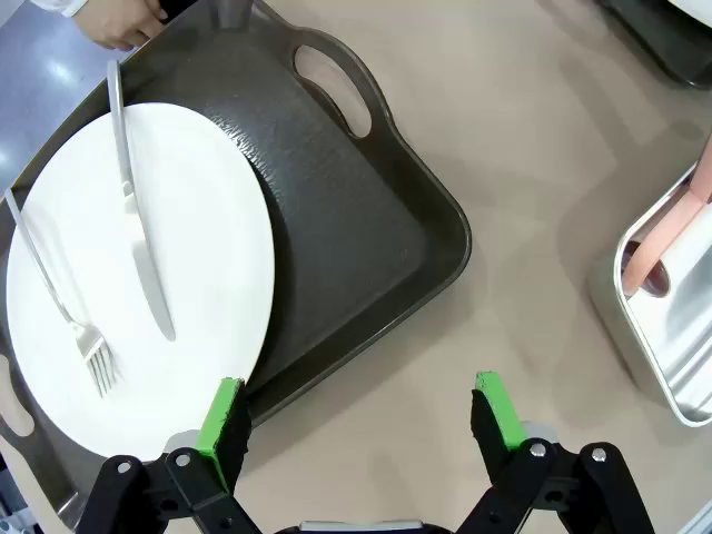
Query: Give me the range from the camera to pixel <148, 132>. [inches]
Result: I'd say 9.8in.
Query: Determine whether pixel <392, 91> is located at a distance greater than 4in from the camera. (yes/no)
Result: yes
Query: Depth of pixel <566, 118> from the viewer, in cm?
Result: That's 23.7cm.
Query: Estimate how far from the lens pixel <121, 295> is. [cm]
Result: Around 25.0cm.
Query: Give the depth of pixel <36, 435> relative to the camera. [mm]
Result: I'd say 260mm.
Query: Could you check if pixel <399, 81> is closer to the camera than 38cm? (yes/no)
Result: yes
